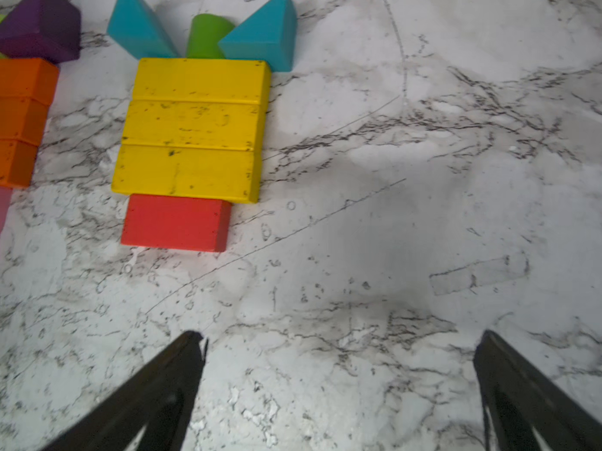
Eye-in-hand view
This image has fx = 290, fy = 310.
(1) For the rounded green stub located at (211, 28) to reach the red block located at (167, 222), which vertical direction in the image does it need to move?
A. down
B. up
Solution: A.
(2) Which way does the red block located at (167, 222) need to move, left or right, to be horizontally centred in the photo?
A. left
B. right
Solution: B.
